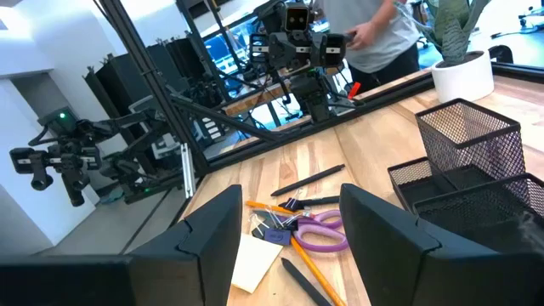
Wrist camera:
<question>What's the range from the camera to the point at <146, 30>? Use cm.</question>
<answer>313.7 cm</answer>
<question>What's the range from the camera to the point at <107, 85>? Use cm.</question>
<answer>279.4 cm</answer>
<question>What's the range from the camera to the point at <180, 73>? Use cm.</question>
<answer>299.9 cm</answer>
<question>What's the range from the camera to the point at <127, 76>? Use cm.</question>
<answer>274.4 cm</answer>
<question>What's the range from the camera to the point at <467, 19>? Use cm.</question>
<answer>47.0 cm</answer>
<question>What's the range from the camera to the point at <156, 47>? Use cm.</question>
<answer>291.1 cm</answer>
